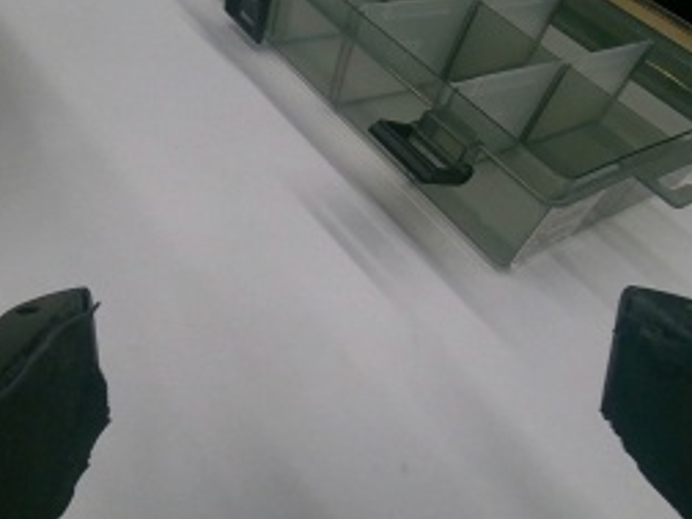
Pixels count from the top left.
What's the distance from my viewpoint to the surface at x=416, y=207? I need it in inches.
Approximately 8.6 in
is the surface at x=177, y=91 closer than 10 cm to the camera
No
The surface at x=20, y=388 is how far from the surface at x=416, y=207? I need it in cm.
Approximately 17.0 cm
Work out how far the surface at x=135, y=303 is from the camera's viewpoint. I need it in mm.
Approximately 158 mm
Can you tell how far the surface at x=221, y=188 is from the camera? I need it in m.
Approximately 0.198 m
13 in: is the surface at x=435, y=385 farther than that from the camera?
No
